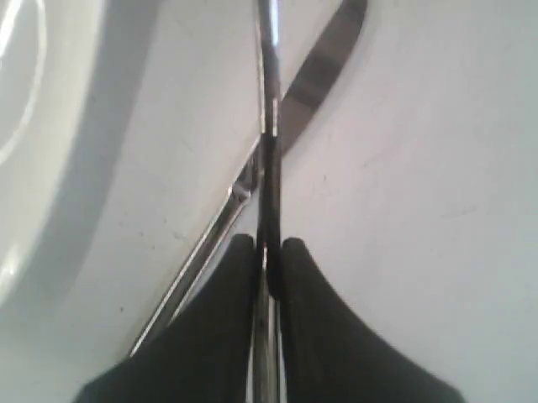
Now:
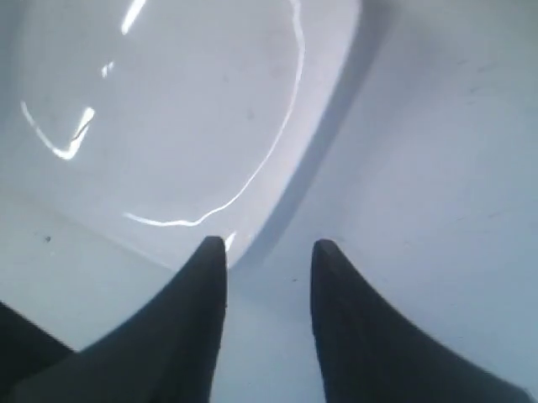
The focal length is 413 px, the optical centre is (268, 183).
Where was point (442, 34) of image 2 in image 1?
out of view
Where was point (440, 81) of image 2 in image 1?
out of view
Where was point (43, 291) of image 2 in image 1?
out of view
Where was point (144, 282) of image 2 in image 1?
out of view
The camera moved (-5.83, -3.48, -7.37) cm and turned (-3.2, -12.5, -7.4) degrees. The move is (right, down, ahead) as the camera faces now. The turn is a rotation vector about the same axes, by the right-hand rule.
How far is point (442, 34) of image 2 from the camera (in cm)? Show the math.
Match in image 1: out of view, so can't triangulate
Estimated depth ≈ 24.7 cm
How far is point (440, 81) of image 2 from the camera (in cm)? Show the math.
Match in image 1: out of view, so can't triangulate
Estimated depth ≈ 24.9 cm
